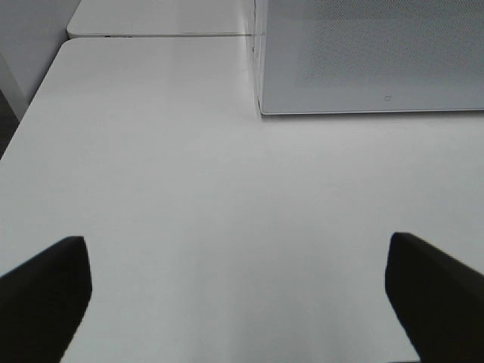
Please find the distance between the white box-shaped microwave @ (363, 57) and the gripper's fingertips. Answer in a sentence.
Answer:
I estimate 39.9 centimetres.
